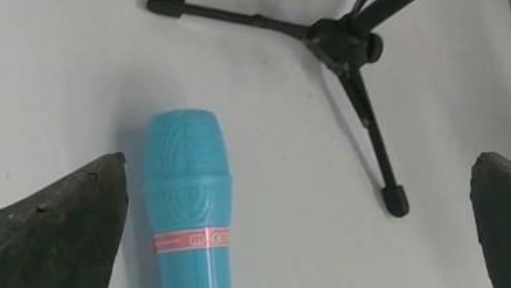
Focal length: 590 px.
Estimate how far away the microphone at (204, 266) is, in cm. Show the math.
Real span: about 3.3 cm
Opposite edges: (160, 268), (228, 265)
Span in the image = sqrt((228 - 160)^2 + (268 - 265)^2) = 68 px
Depth = focal length * real span / span in the image = 590 * 3.3 / 68 = 28.6 cm
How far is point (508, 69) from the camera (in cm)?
53.5
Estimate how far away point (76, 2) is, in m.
0.332
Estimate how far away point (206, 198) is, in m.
0.288
